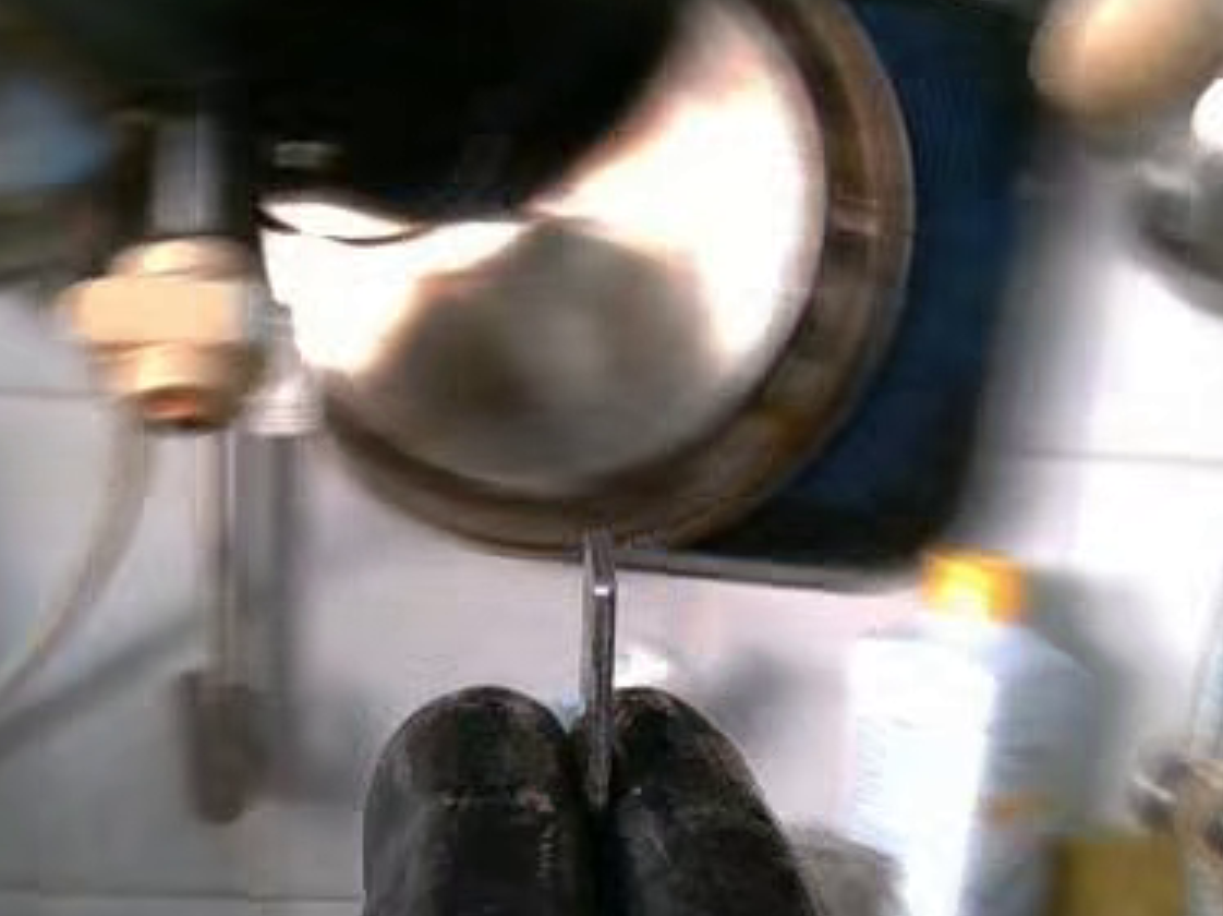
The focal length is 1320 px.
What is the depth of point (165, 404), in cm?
39.8
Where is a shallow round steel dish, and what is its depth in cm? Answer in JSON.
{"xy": [622, 358], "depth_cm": 51.6}
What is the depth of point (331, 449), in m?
0.579
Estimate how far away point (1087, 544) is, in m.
0.629
